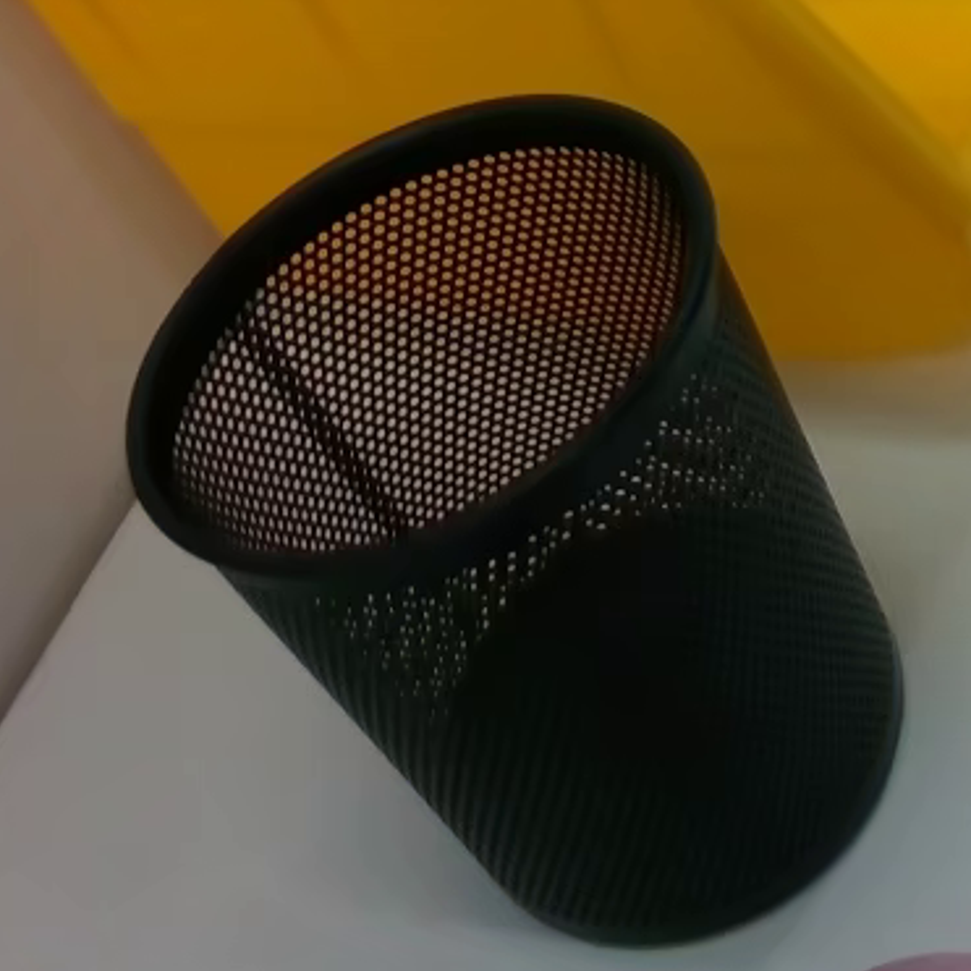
<question>What would you say the width of the pen holder seen at (548, 540) is?</question>
<answer>7.6 cm</answer>
<question>What's the range from the camera to the pen holder seen at (548, 540)?</question>
<answer>18.3 cm</answer>
<question>Tell me how long the pen holder seen at (548, 540) is, end to end.</question>
<answer>13.0 cm</answer>
